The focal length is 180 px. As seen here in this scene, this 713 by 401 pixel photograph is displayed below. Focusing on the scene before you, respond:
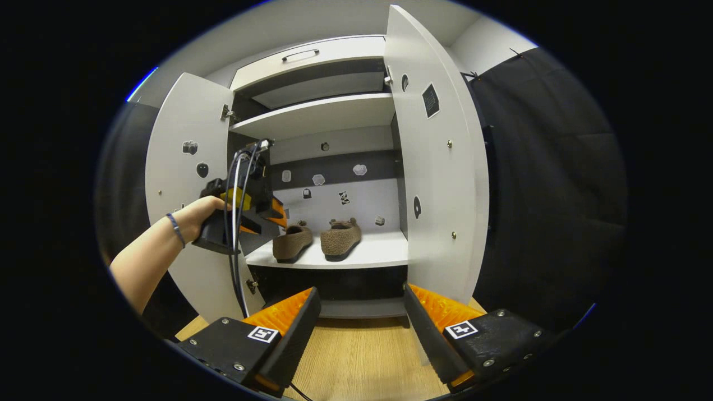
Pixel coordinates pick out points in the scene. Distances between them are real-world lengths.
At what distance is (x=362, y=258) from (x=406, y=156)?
30.1 centimetres

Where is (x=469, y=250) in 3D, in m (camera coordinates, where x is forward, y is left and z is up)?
(0.135, -0.105, -0.052)

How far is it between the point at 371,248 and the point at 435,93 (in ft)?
1.524

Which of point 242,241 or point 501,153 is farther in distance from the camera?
point 501,153

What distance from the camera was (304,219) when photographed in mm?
702

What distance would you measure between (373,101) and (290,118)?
0.253 meters

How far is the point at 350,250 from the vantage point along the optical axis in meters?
0.498

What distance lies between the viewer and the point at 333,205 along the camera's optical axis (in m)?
0.690

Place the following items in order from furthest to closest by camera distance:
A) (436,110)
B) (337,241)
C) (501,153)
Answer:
(501,153), (337,241), (436,110)

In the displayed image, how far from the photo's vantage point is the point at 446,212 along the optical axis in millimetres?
186

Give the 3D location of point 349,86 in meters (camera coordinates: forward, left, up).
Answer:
(0.559, 0.027, 0.504)

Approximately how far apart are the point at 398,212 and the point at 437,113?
550 mm

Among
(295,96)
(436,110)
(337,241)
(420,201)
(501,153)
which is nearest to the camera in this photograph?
(436,110)

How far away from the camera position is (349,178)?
2.208 ft

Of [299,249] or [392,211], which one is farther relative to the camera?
[392,211]

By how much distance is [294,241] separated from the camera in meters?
0.463

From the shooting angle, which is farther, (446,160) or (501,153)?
(501,153)

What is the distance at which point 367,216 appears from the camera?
27.19 inches

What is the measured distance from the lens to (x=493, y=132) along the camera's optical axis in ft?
2.385

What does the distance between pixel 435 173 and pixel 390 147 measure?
0.483 meters

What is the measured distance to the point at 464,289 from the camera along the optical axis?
13.6 centimetres

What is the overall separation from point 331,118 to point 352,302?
656 millimetres

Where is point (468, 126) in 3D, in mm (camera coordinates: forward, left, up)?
(119, -95, 73)
